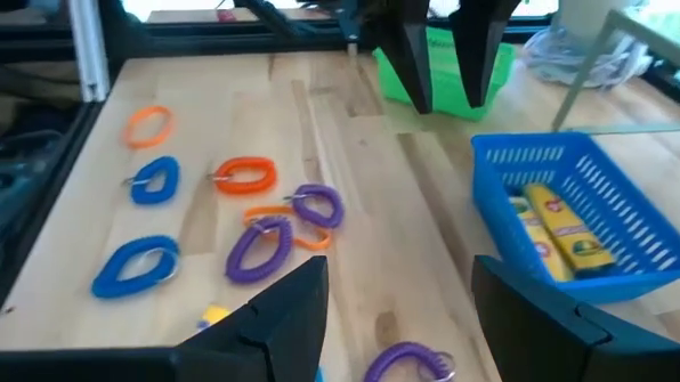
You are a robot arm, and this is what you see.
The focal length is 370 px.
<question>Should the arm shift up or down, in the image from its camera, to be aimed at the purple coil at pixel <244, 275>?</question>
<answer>Down.</answer>
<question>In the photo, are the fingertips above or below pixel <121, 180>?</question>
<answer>Below.</answer>
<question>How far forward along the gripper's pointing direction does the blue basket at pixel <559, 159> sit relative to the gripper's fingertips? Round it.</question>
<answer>24 centimeters.</answer>
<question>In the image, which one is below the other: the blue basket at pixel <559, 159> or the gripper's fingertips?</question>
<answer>The gripper's fingertips.</answer>
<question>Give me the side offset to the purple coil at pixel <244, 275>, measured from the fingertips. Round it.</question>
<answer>10 centimeters left.</answer>
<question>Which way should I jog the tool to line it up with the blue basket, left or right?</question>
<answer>Right.</answer>
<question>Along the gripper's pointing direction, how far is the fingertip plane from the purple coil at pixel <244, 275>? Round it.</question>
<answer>13 centimeters.</answer>
